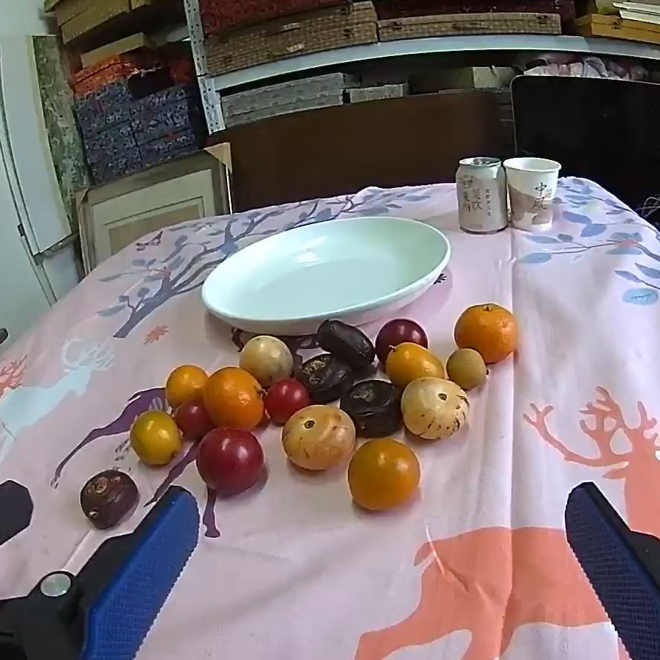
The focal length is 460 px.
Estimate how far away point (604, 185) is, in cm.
111.5
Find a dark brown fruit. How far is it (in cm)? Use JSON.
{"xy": [108, 495], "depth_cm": 24.0}
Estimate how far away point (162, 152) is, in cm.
135.3
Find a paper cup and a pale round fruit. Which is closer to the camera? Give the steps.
Paper cup: at (530, 175), depth: about 49.3 cm
Pale round fruit: at (436, 408), depth: about 26.2 cm
Compare the depths: 26.2 < 49.3
Closer to the camera: pale round fruit
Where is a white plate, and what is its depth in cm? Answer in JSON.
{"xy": [354, 268], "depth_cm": 49.7}
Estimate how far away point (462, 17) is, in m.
1.00
